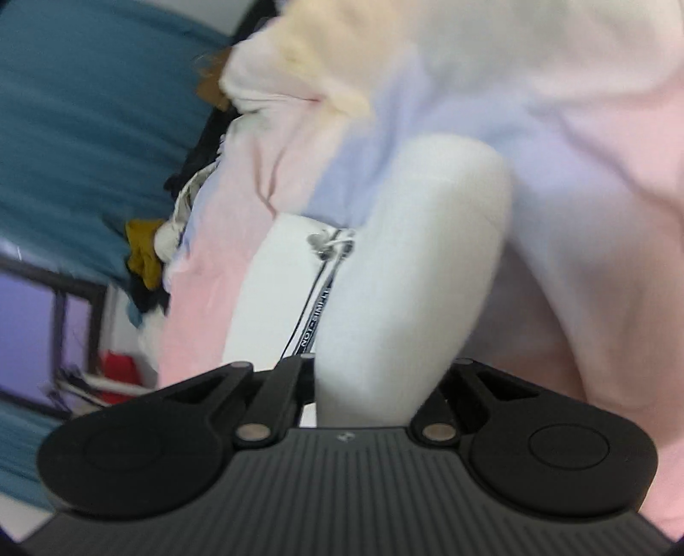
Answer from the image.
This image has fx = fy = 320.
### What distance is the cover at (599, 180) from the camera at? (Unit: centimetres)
10

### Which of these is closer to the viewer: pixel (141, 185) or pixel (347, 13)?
pixel (347, 13)

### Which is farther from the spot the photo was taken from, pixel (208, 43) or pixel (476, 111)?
pixel (208, 43)

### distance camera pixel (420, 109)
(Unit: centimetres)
19

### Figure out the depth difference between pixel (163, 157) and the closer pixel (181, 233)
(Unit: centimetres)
32

